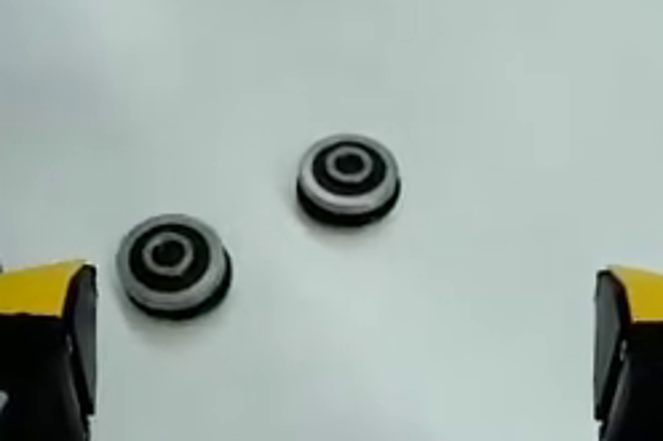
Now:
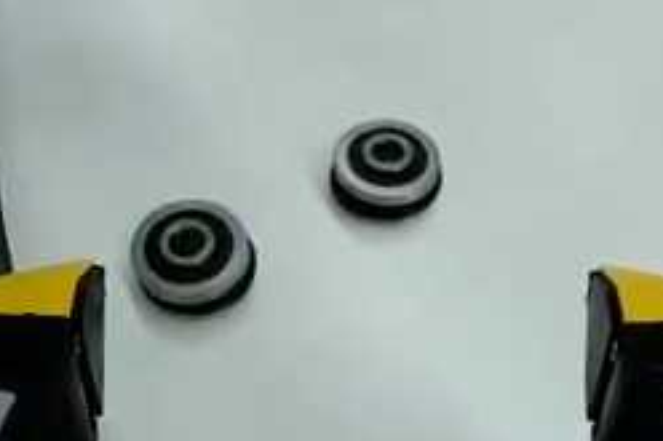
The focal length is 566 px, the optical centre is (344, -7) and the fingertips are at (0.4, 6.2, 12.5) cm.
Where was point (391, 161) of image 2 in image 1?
[352, 173]
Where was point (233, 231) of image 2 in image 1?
[210, 242]
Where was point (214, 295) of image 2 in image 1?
[195, 302]
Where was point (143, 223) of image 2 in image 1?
[127, 236]
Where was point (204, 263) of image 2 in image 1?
[184, 273]
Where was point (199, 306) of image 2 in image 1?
[181, 311]
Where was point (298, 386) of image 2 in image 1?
[275, 383]
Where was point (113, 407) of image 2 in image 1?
[103, 408]
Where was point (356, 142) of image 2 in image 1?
[320, 156]
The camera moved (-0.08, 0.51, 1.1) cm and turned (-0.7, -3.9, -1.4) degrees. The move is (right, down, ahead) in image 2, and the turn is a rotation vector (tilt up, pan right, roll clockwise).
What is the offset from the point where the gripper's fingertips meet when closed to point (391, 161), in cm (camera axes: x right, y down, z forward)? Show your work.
In image 1: (352, 173)
Lens distortion: small
Corrected for the turn = (352, 173) rotated by (0.7, 3.9, 1.4) degrees = (386, 167)
Shift in y = 167 - 161 = 6 px, too small to triangulate
Estimated depth ~ 20.8 cm
Right of the camera ~ 1.8 cm
Down from the camera ~ 6.4 cm
From the fingertips = (right, down, depth) - fingertips = (1.8, 6.4, 20.8) - (0.4, 6.2, 12.5) = (1.4, 0.2, 8.3) cm
Between the fingers? no
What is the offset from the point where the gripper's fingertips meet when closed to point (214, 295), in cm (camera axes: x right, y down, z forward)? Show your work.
In image 1: (195, 302)
Lens distortion: too large to triangulate
Estimated depth ~ 16.0 cm
Right of the camera ~ -4.2 cm
Down from the camera ~ 9.7 cm
From the fingertips = (right, down, depth) - fingertips = (-4.2, 9.7, 16.0) - (0.4, 6.2, 12.5) = (-4.6, 3.5, 3.5) cm
Between the fingers? no
